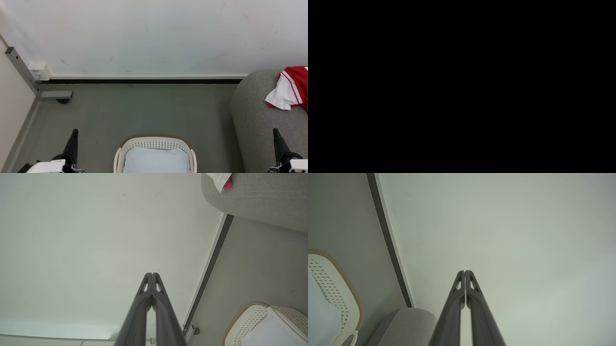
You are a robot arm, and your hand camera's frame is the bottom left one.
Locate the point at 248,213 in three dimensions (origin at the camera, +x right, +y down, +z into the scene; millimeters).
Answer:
(208, -120, 249)

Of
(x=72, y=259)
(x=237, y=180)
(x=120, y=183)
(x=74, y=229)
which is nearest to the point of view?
(x=237, y=180)

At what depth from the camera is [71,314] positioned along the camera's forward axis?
3.126ft

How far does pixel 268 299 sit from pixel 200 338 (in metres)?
0.652

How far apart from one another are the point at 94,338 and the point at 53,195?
1215 millimetres

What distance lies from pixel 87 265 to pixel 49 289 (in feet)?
1.236

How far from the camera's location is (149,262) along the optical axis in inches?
29.86

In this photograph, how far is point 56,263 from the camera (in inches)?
28.12

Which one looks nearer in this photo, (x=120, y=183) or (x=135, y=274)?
(x=120, y=183)

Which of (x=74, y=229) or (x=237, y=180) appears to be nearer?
(x=237, y=180)

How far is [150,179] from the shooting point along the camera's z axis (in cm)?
53.6

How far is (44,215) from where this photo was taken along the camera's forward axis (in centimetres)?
57.4

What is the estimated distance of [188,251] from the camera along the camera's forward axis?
73.9 centimetres

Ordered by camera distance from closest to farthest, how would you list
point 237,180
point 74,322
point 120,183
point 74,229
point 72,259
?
point 237,180 → point 120,183 → point 74,229 → point 72,259 → point 74,322

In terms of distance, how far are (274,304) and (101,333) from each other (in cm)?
128.5

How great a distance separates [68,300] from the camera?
2.878 feet

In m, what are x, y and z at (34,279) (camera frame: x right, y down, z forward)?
(-0.805, 0.072, 0.758)

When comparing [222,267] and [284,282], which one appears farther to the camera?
[222,267]

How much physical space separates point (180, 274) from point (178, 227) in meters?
0.324

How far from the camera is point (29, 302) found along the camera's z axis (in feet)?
2.818

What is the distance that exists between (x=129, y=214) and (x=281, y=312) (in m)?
0.686

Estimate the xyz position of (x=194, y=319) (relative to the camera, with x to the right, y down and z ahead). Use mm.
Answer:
(360, 457, 1039)

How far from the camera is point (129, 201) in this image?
0.578 m
